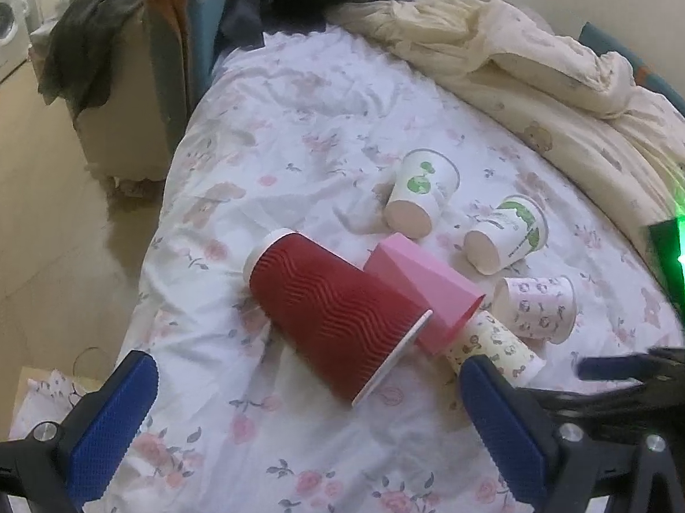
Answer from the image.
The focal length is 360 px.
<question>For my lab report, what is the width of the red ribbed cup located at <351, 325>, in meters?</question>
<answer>0.071</answer>
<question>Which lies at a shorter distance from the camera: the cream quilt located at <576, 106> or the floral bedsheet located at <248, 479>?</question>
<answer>floral bedsheet</answer>
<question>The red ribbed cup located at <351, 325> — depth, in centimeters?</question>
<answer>21.7</answer>
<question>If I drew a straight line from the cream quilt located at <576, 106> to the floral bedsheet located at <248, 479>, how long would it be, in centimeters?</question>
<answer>74.2</answer>
